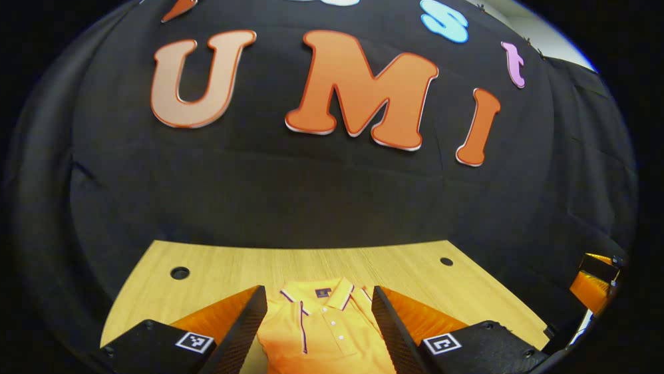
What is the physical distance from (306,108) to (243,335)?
0.50 m

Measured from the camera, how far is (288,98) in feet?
1.53

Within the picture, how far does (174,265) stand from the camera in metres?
0.43

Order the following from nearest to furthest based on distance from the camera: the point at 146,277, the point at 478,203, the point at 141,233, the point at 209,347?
the point at 209,347, the point at 146,277, the point at 141,233, the point at 478,203

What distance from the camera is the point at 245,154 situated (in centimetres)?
49.8

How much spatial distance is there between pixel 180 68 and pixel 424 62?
0.67 meters

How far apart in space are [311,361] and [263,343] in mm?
98

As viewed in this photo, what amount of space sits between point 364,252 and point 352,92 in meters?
0.55

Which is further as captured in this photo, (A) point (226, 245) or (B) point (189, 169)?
(A) point (226, 245)

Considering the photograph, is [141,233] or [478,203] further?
[478,203]

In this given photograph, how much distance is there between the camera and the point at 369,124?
0.52 meters

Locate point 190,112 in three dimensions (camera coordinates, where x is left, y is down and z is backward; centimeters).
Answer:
(35.3, -22.3, -42.4)

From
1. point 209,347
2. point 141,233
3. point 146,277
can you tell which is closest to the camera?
point 209,347

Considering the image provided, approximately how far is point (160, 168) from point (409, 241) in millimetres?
866

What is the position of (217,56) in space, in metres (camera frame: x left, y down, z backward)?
(0.279, -0.384, -0.382)

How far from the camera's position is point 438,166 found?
23.91 inches

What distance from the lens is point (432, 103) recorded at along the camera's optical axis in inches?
20.57

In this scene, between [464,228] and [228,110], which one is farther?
[464,228]

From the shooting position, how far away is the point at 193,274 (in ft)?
1.40

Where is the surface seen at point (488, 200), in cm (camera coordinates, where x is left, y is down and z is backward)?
(-67.4, 5.2, -73.3)

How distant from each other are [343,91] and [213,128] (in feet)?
1.10

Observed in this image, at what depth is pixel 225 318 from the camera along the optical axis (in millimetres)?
86

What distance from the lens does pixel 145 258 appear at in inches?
16.24
